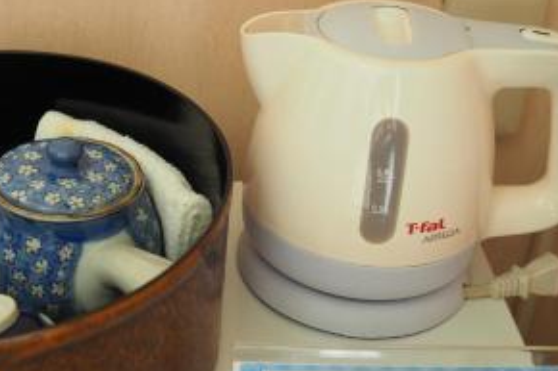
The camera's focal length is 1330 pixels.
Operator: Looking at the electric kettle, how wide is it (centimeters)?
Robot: 19.1 centimetres
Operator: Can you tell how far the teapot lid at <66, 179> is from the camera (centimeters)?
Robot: 79.5 centimetres
